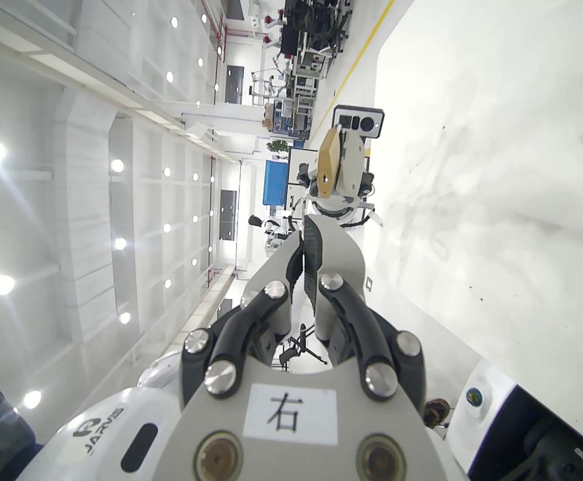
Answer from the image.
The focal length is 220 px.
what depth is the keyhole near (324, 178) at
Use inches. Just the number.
7.0

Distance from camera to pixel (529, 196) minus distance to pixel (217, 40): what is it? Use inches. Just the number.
-213.0

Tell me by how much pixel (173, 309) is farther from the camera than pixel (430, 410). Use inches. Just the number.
161.6

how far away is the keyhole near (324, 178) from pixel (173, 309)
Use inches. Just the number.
238.7

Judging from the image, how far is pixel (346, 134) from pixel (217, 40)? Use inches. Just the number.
308.6

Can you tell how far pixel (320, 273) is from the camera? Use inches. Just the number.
3.8

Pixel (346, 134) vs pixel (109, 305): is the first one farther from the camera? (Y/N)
N.

